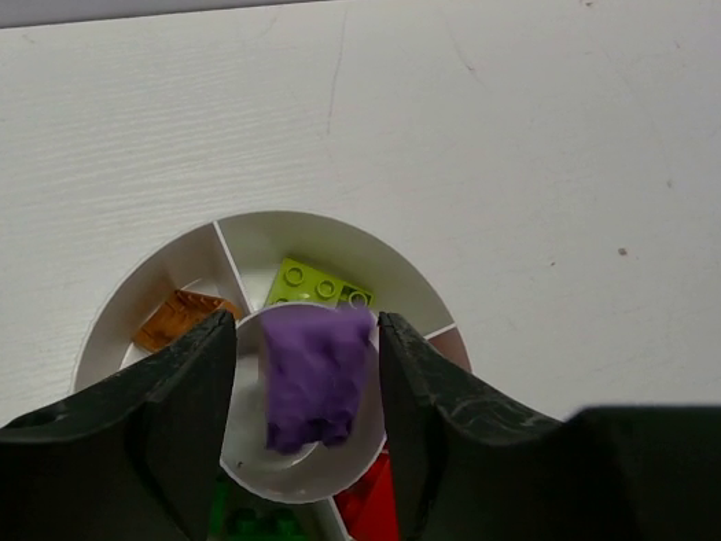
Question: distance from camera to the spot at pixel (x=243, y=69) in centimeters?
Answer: 33.1 cm.

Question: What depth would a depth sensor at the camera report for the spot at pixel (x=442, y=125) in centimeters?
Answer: Depth: 36.0 cm.

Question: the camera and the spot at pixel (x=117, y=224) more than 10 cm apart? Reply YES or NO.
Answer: YES

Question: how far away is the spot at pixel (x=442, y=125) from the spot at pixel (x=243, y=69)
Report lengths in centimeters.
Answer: My estimate is 13.4 cm.

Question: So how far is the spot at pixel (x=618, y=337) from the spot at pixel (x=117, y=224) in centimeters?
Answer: Looks like 31.0 cm.

